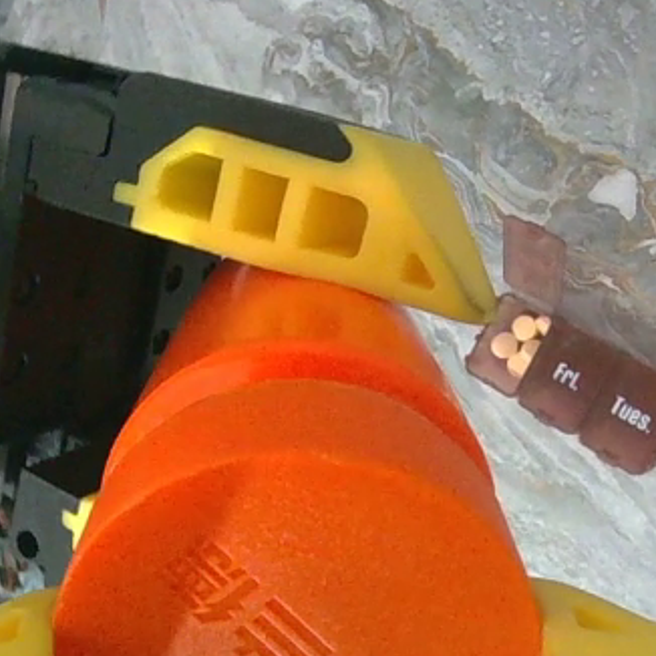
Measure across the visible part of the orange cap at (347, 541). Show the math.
Physical span ~ 4.0 cm
Edge pixels: (83, 541), (512, 541)
Apparent span = 512 - 83 = 429 px
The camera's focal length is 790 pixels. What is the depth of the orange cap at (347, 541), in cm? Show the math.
Distance = focal length * physical span / apparent span = 790 * 4.0 / 429 = 7.4 cm
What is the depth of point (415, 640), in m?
0.075
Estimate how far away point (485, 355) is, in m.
0.337
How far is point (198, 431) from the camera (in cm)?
7.8
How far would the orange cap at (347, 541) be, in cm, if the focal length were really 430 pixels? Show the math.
Distance = focal length * physical span / apparent span = 430 * 4.0 / 429 = 4.0 cm
